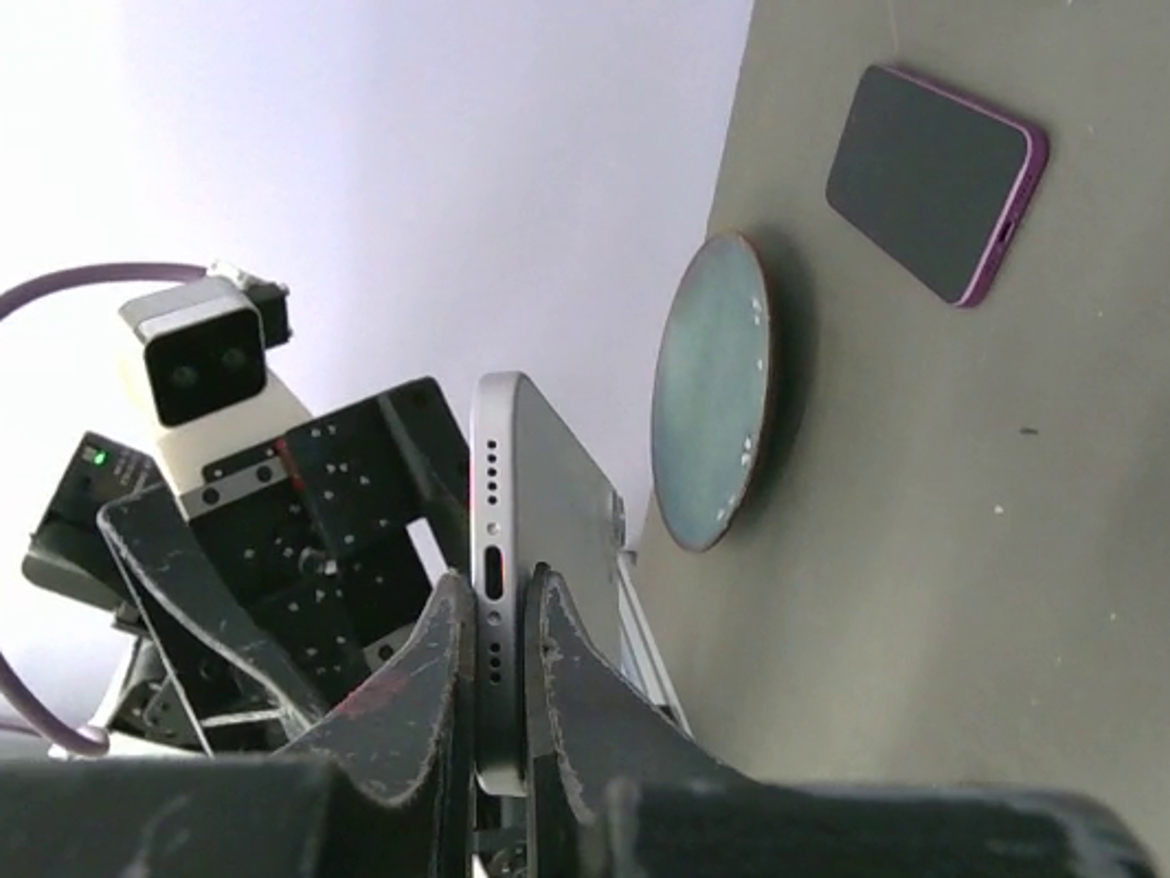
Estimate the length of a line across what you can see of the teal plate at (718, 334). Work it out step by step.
Actual span ≈ 20.6 cm
Edges: (712, 238), (712, 545)
Span in pixels = 545 - 238 = 307 px
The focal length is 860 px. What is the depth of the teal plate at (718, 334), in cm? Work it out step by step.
Distance = focal length * actual span / span in pixels = 860 * 20.6 / 307 = 57.7 cm
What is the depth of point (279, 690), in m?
0.242
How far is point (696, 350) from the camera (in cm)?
62.9
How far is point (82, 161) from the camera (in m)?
0.646
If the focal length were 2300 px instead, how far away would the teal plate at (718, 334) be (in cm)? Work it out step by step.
Distance = focal length * actual span / span in pixels = 2300 * 20.6 / 307 = 154.3 cm
